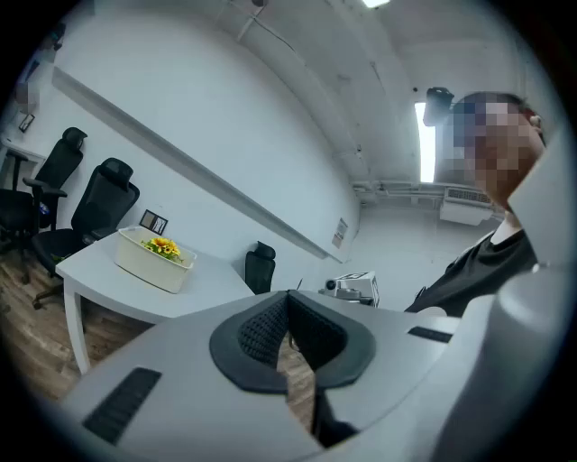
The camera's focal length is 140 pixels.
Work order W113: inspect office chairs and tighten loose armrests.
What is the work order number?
W113
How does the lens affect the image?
The wide fisheye lens curves the room and leaves dark corners around the view.
distance from camera to the surface at x=329, y=129, in meters? Roughly is fine.
1.7 metres.
How far does the camera sit from the flowers seen at x=162, y=247, in meters? Roughly is fine.
0.5 metres.
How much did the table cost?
The photo doesn't show the table's price, so I can't tell.
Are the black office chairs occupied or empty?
Empty
